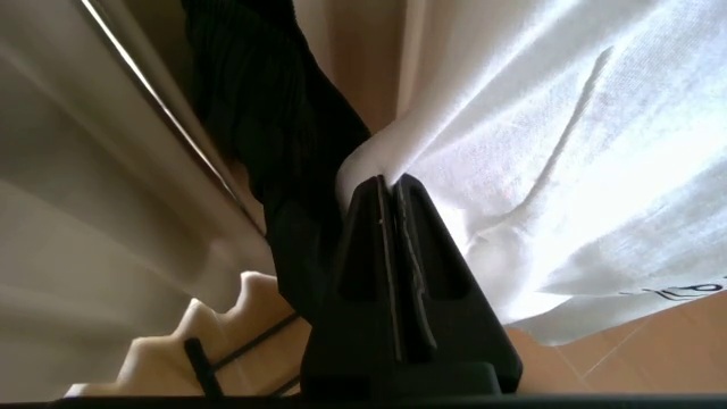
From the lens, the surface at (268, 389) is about 1120 mm away.
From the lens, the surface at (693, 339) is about 1069 mm away.
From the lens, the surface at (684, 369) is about 1031 mm away.
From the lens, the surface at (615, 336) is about 1091 mm away.
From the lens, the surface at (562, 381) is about 1041 mm away.
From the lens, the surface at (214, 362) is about 1171 mm away.
